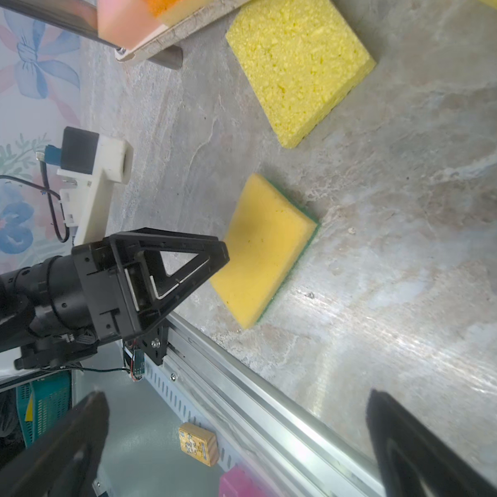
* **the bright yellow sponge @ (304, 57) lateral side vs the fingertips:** right
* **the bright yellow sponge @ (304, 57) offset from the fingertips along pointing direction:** 17.8 centimeters
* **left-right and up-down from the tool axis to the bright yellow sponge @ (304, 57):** 4.4 centimeters to the right, then 11.4 centimeters up
